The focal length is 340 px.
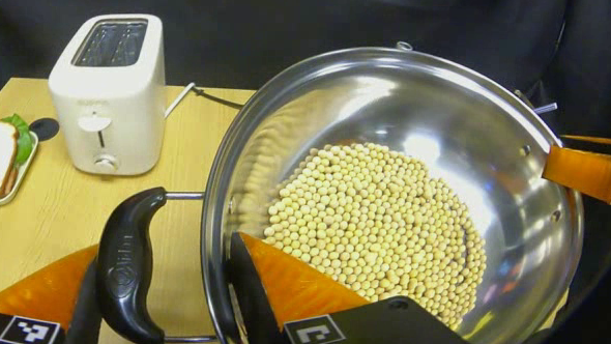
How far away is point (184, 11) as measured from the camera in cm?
51.3

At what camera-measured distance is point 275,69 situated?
0.683 meters

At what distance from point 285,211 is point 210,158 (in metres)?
0.273

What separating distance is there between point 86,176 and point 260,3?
46.9cm

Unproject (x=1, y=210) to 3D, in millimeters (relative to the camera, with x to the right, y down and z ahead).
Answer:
(-347, 79, 273)

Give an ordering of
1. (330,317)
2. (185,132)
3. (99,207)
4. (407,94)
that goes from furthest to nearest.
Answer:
1. (185,132)
2. (99,207)
3. (407,94)
4. (330,317)

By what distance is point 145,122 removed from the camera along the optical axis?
12.92 inches

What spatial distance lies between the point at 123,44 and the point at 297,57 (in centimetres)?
41.9

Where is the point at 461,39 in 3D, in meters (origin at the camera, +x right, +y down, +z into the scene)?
(0.417, -0.320, 0.704)

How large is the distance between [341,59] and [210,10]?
18.09 inches

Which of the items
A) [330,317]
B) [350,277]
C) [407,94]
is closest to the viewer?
[330,317]

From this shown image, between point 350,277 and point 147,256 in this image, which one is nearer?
point 147,256

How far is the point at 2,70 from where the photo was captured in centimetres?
43.4

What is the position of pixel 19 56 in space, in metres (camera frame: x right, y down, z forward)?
(-0.556, -0.244, 0.433)

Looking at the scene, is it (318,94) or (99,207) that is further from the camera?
(99,207)

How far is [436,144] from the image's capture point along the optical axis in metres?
0.255

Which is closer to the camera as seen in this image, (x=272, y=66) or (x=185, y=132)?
(x=185, y=132)

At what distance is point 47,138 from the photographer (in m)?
0.362

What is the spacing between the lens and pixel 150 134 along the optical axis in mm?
351

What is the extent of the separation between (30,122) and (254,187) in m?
0.424

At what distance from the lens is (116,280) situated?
0.098m

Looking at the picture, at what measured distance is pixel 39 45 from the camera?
1.432 ft

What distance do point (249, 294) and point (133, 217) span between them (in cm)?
5.8
